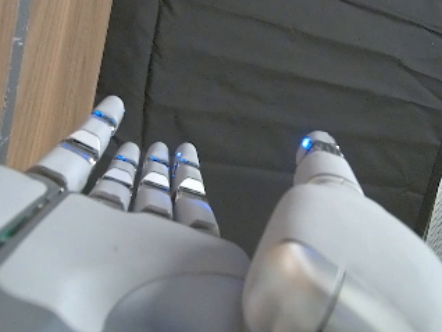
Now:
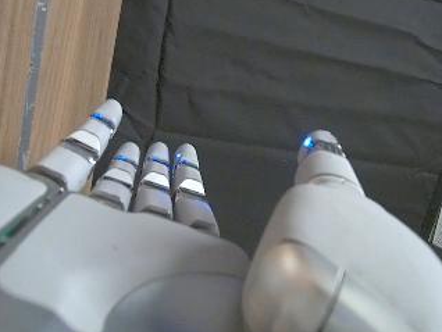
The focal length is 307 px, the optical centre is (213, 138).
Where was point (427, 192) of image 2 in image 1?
[413, 212]
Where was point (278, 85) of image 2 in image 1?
[265, 107]
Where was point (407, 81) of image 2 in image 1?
[392, 103]
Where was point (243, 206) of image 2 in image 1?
[231, 227]
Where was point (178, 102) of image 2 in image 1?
[165, 123]
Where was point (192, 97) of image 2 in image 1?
[179, 119]
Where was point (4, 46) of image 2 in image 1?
out of view
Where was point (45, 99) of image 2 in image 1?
[21, 131]
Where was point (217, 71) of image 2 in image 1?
[204, 93]
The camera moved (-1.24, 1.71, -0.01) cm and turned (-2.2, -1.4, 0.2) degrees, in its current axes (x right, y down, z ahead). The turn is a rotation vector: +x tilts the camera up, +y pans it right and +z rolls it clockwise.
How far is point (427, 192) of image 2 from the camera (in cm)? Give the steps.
Match in image 1: (413, 212)
Lens distortion: small, but non-square pixels can throw off triangulation
Depth by eye ≈ 79.6 cm
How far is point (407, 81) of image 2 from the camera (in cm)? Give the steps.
Match in image 1: (392, 103)
Lens distortion: small, but non-square pixels can throw off triangulation
Depth by eye ≈ 72.2 cm
